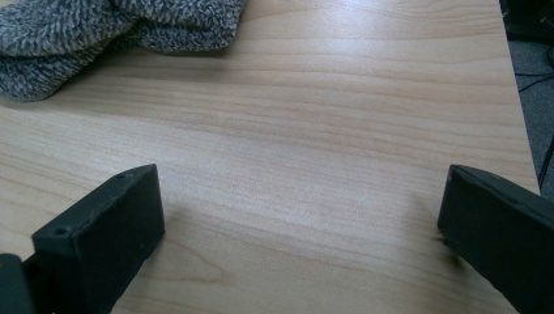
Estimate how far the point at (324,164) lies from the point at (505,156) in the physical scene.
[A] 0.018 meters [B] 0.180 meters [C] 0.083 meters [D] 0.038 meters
[C]
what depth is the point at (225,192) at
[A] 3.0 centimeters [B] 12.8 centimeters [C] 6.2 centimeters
[B]
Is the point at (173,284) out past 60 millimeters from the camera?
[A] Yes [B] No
[A]
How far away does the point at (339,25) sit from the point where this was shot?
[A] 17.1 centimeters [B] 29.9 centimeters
[A]
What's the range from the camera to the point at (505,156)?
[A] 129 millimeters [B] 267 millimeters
[A]
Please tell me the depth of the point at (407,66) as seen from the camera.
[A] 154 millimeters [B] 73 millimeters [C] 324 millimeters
[A]
